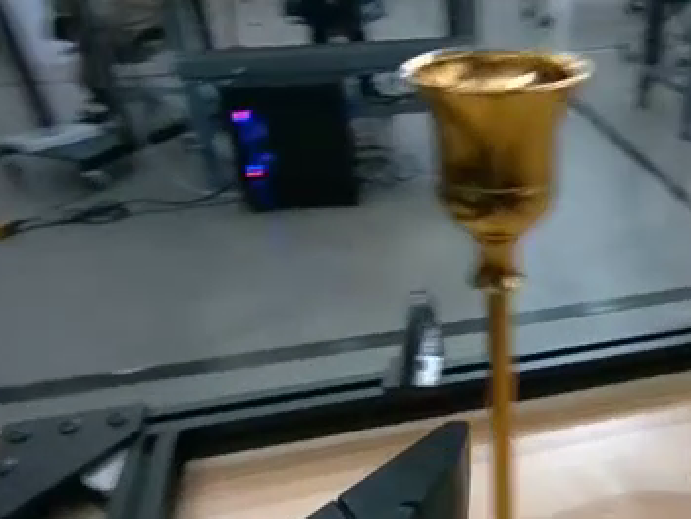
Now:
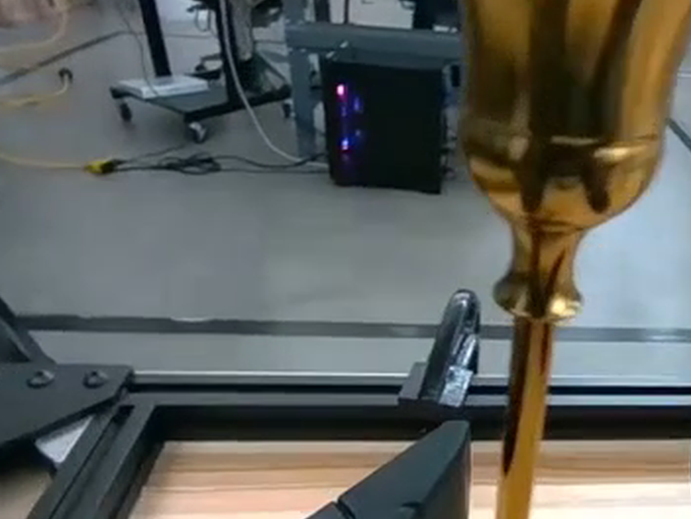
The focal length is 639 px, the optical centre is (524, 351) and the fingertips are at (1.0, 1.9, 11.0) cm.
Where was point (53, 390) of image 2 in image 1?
[83, 433]
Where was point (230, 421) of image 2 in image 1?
[243, 433]
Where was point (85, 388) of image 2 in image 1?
[111, 427]
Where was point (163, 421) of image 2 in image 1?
[187, 443]
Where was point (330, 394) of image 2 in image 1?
[326, 397]
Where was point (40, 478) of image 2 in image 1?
[89, 508]
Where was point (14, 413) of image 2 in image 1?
[57, 457]
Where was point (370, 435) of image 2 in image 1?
[365, 424]
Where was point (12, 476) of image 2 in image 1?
[59, 512]
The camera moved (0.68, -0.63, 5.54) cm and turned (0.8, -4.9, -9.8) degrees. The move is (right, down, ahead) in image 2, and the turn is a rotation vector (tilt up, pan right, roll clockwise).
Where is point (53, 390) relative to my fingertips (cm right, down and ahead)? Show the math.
In image 1: (83, 433)
Lens distortion: small
Without the rotation = (83, 433) rotated by (-0.8, 4.9, 9.8) degrees = (151, 370)
Shift in x = 151 - 53 = 98 px
Pixels from centre = 151 - 524 = -373 px
Depth = (focal length × move right - pixels from centre × move ahead) / shift = (639 × 0.68 - (-373) × 5.54) / 98 = (434.52 - (-2066.42)) / 98 = 2500.94 / 98 = 25.5 cm
Right of the camera ≈ -19.1 cm
Down from the camera ≈ 1.6 cm
Offset = (right, down, depth) - fingertips = (-19.1, 1.6, 25.5) - (1.0, 1.9, 11.0) = (-20.1, -0.3, 14.5) cm
Would closing now pinch that exact spot? no
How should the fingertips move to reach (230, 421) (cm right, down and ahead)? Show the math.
In image 1: (243, 433)
Lens distortion: small
Without the rotation = (243, 433) rotated by (-0.8, 4.9, 9.8) degrees = (295, 396)
Shift in x = 295 - 230 = 65 px
Pixels from centre = 295 - 524 = -229 px
Depth = (focal length × move right - pixels from centre × move ahead) / shift = (639 × 0.68 - (-229) × 5.54) / 65 = (434.52 - (-1268.66)) / 65 = 1703.18 / 65 = 26.2 cm
Right of the camera = (x - centre x) × depth / focal length = (230 - 524) × 26.2 / 639 = -12.1 cm
Down from the camera = (y - centre y) × depth / focal length = (421 - 351) × 26.2 / 639 = 2.9 cm
Offset = (right, down, depth) - fingertips = (-12.1, 2.9, 26.2) - (1.0, 1.9, 11.0) = (-13.1, 1.0, 15.2) cm
Would closing now pinch that exact spot? no
